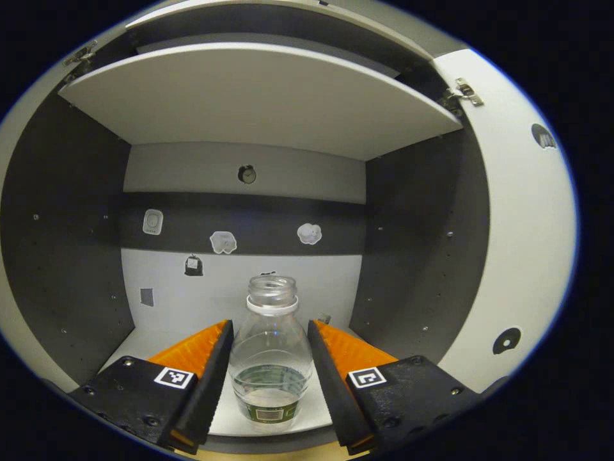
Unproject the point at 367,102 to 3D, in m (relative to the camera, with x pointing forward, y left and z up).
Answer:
(0.187, -0.079, 0.167)

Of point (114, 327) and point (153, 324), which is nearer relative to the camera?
point (114, 327)

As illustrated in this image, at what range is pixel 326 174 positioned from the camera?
0.373 m

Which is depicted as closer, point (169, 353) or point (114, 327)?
point (169, 353)

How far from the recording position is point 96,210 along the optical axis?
17.3 centimetres

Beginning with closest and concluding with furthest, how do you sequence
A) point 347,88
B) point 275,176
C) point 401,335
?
point 347,88 < point 401,335 < point 275,176

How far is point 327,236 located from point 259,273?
0.470 ft

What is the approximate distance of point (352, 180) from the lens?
392 millimetres

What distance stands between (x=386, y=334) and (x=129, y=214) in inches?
20.19

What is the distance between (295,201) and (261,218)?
0.225ft

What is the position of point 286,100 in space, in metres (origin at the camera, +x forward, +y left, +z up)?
(0.193, 0.015, 0.172)

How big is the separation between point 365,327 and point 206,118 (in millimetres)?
490

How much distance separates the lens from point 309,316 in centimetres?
37.1

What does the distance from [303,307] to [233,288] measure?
0.140 m

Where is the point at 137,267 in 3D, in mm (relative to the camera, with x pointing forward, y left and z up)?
(267, 297, -76)

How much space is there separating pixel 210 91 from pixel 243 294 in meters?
0.352

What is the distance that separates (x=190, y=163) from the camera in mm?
291

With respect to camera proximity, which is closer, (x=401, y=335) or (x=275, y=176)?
(x=401, y=335)

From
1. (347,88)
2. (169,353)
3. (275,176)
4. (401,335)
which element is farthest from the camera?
(275,176)

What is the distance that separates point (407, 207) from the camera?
30.1 centimetres

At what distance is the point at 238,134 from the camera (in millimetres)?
285

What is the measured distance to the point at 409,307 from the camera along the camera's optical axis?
26.7cm

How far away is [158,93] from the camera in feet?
0.433
